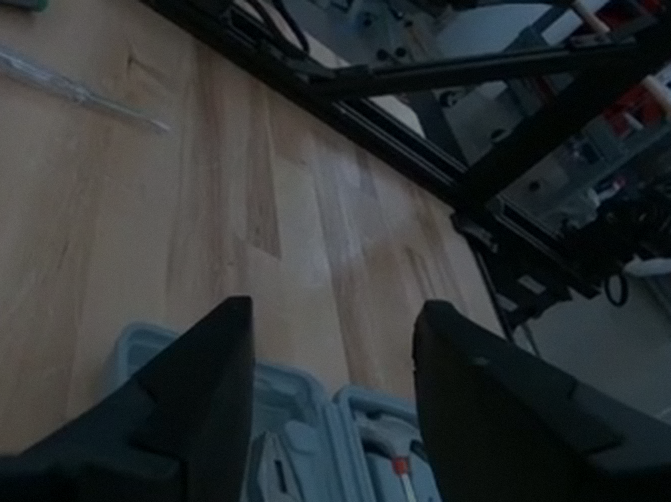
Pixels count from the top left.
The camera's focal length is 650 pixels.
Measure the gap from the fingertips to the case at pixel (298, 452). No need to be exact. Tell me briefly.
approx 22 centimeters
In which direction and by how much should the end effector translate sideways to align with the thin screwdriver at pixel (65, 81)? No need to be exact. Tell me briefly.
Roughly 14 centimeters to the left.
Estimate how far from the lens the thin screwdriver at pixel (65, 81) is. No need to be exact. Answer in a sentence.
I'd say 39 centimeters.
